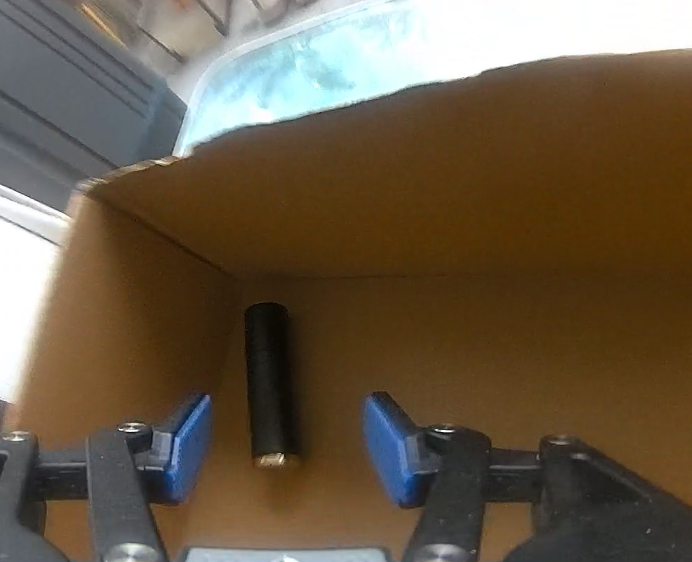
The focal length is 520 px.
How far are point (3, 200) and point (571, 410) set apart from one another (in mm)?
968

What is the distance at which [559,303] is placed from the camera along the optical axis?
20.8 cm

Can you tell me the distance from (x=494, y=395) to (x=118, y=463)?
0.539ft

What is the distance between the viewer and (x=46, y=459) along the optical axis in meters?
0.079

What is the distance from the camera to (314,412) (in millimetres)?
235

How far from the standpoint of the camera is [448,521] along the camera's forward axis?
0.221ft

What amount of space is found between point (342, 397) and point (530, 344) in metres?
0.087

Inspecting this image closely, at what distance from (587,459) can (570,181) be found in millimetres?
89

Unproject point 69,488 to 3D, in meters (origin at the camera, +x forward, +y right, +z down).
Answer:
(0.079, -0.049, 0.038)

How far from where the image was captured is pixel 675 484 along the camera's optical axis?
15.4 cm

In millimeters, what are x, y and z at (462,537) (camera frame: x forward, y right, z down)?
(63, 17, 34)

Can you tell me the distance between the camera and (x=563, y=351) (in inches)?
7.95

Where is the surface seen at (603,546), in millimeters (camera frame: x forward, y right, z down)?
(57, 36, 34)

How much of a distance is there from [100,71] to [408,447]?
1.240 m

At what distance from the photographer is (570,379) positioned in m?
0.196

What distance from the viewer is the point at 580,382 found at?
0.194 meters

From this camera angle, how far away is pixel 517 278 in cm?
21.9

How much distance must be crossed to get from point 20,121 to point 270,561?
1100mm
